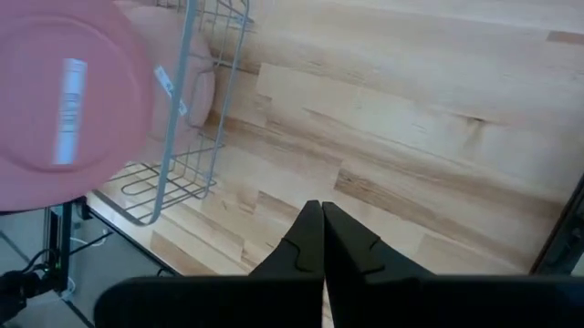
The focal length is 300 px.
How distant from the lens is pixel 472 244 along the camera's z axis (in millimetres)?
313

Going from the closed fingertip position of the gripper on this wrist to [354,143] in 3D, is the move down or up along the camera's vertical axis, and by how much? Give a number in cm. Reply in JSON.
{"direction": "up", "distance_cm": 4.7}

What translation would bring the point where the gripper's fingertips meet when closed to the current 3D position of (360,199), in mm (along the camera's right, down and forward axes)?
(69, 23, 260)

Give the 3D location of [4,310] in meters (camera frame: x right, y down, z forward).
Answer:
(-0.660, 0.324, 0.664)

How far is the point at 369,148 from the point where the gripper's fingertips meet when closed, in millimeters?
261

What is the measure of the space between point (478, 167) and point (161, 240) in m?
0.548

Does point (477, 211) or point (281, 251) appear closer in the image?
point (281, 251)

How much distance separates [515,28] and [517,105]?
72mm

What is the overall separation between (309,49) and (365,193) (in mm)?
196

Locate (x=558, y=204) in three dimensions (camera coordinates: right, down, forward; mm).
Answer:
(245, 36, 274)

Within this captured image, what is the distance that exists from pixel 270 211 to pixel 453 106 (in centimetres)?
27.5

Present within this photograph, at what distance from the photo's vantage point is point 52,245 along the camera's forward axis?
0.778m

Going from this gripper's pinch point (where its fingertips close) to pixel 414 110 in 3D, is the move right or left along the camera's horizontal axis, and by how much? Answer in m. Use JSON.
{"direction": "right", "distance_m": 0.119}

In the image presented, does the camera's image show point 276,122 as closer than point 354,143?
No

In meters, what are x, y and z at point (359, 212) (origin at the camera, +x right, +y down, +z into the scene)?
(0.078, 0.058, 0.372)

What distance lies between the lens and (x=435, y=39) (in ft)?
1.013

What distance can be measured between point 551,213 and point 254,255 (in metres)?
0.372

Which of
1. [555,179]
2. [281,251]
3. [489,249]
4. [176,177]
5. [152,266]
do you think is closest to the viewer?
[281,251]

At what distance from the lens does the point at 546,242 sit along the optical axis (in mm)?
280

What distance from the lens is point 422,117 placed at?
32.3 cm

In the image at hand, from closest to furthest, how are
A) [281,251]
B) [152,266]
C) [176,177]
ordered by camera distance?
[281,251] → [176,177] → [152,266]

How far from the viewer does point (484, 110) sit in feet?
0.966

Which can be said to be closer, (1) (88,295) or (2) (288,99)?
(2) (288,99)

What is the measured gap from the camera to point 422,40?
0.315 meters

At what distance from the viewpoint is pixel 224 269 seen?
50.0 centimetres

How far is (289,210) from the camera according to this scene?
0.422 metres

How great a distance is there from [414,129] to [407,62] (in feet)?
0.245
